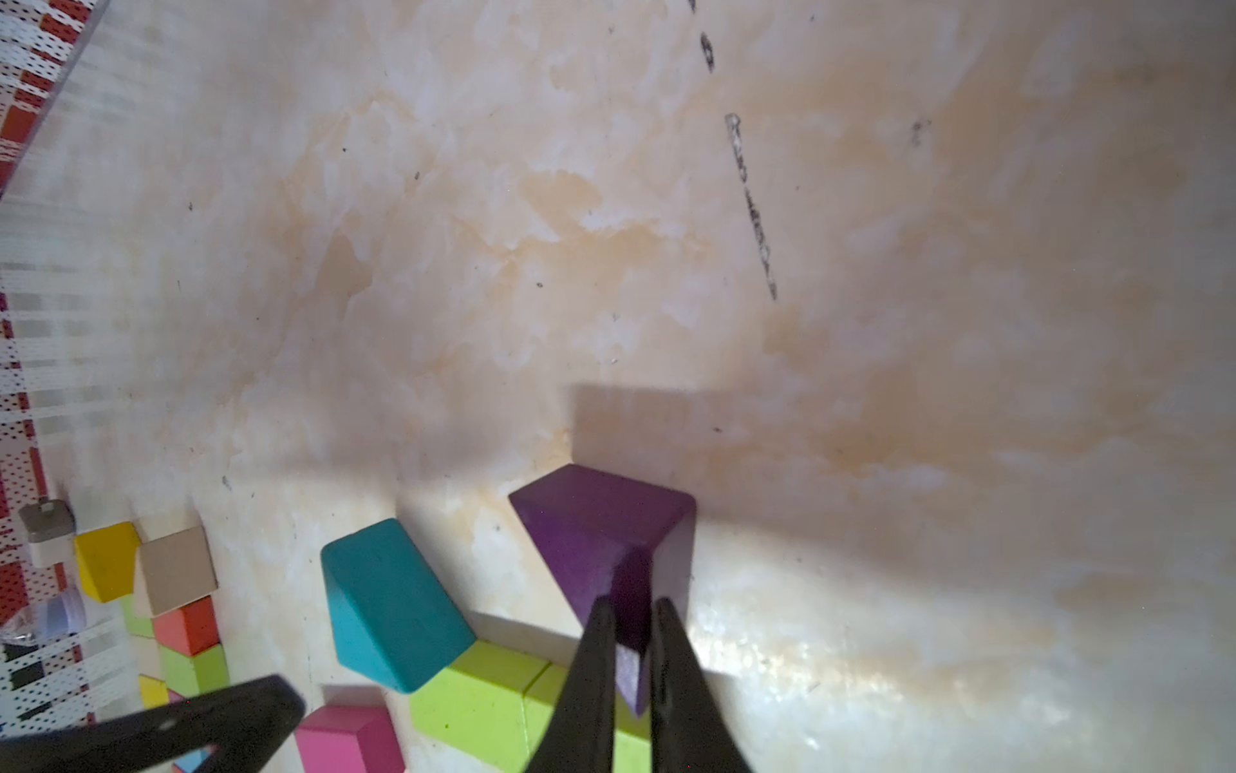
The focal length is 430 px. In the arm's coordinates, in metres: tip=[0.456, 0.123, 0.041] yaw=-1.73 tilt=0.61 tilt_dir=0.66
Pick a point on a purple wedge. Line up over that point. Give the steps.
Purple wedge: pixel (595, 529)
Going straight down, the gripper lands at: (623, 627)
Gap right in the picture ≈ -0.007 m
Gap up in the picture ≈ 0.019 m
Picture right, in the arm's axes = (cos(yaw), sin(yaw)) = (cos(-1.73), sin(-1.73)) = (-0.159, -0.987)
Picture up, in the arm's axes = (-sin(yaw), cos(yaw)) = (0.987, -0.159)
Move = gap right × picture right + gap up × picture up = -0.007 × (-0.159, -0.987) + 0.019 × (0.987, -0.159) = (0.020, 0.004) m
Goal = tip + move = (0.456, 0.123) + (0.020, 0.004) = (0.476, 0.127) m
Distance to move = √(0.020² + 0.004²) = 0.02040 m
Already lined up (within 0.02 m)? 0.02040 ≥ 0.02, so no
